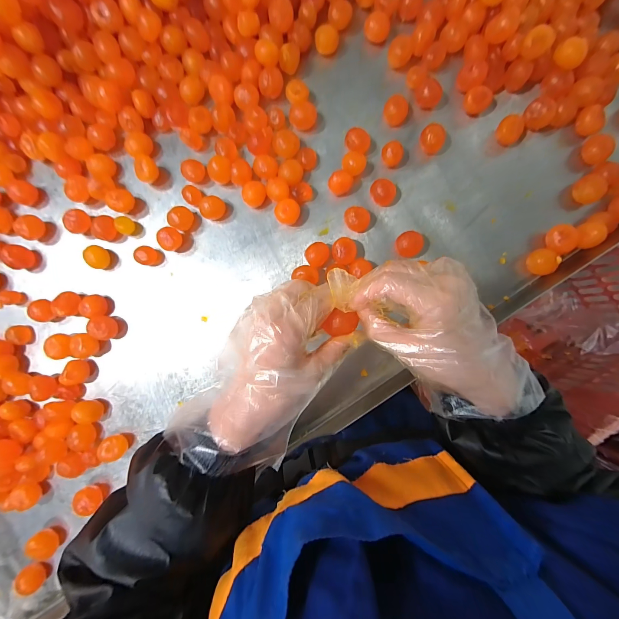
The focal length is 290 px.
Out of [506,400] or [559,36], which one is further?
[559,36]

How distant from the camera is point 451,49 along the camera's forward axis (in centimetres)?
36.5

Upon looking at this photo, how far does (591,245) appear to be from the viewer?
0.35 metres

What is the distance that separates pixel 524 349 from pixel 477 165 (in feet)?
1.70

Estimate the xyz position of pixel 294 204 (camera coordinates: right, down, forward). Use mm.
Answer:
(-18, -129, 359)

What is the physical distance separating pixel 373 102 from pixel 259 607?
19.62 inches

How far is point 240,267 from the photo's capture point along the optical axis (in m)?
0.38

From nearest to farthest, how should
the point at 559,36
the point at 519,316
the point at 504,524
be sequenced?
the point at 504,524 < the point at 559,36 < the point at 519,316

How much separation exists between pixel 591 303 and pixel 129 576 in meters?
0.87

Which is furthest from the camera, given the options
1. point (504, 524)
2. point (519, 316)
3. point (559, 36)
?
point (519, 316)

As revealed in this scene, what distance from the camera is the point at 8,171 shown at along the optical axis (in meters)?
0.39

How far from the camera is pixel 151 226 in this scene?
39.4 cm

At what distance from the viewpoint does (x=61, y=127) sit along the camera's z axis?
37.8 cm

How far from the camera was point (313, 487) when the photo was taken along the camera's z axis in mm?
232

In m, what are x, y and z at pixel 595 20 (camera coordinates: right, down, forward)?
(0.349, -0.352, 0.354)

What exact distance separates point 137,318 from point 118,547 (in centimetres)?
25.9

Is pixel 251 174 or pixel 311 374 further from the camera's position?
pixel 251 174

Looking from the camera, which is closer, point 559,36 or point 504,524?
point 504,524

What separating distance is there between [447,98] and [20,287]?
619 millimetres

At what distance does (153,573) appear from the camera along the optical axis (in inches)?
7.96

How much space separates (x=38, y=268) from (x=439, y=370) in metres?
0.50

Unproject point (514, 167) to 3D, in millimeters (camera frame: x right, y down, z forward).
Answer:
(262, -181, 372)

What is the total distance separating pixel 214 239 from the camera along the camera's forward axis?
15.26 inches
